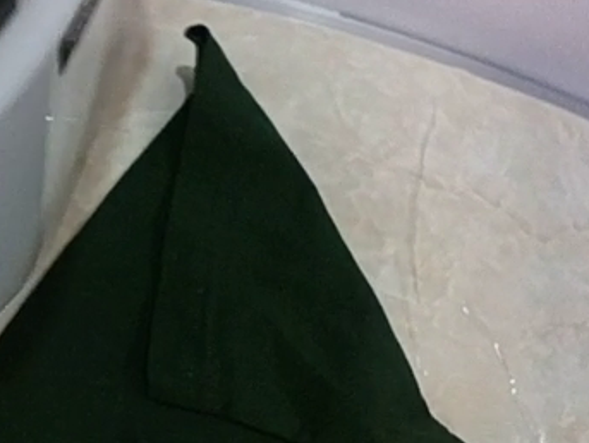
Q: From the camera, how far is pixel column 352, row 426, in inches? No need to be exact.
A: About 9 inches
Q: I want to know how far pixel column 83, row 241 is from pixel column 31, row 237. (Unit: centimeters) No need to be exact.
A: About 4 centimeters
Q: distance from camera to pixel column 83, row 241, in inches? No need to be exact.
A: About 9 inches
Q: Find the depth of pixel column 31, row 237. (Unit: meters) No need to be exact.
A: About 0.20 meters
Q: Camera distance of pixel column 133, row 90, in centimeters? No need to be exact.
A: About 28 centimeters
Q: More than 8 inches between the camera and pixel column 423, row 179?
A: Yes
